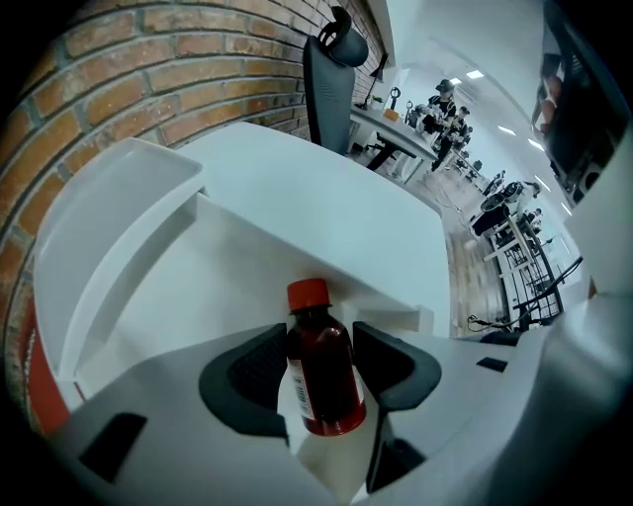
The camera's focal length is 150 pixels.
Question: Of the spot at x=326, y=165 and the open white box @ x=228, y=268, which lies nearer to the camera?
a) the spot at x=326, y=165
b) the open white box @ x=228, y=268
Answer: b) the open white box @ x=228, y=268

Question: Is the spot at x=442, y=180 less than 5000 millimetres from the camera?
a) Yes
b) No
Answer: a) Yes

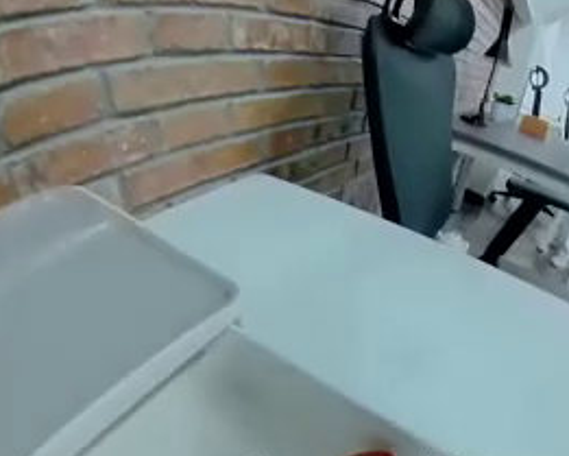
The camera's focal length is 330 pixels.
Question: Of the spot at x=557, y=125 and the spot at x=40, y=267, which lies nearer to the camera?
a) the spot at x=557, y=125
b) the spot at x=40, y=267
Answer: b) the spot at x=40, y=267

Question: Is the spot at x=131, y=258 less than 100 millimetres from the camera?
a) Yes
b) No
Answer: b) No

